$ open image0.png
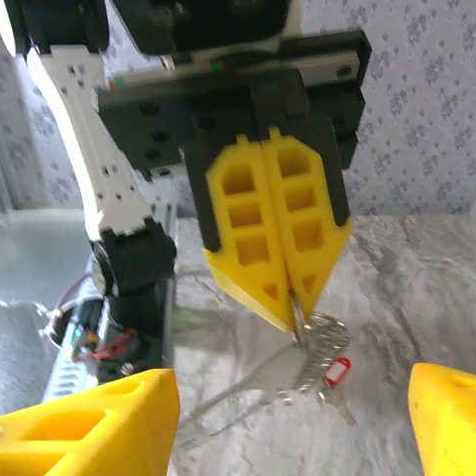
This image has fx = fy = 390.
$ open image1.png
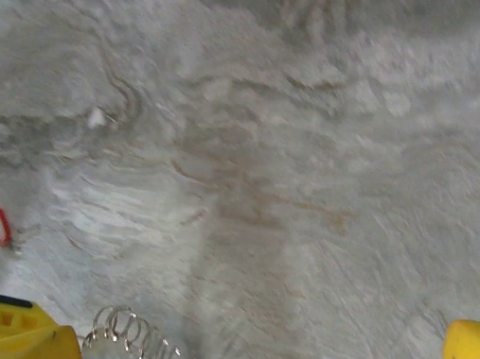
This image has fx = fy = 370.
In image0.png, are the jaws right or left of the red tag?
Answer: left
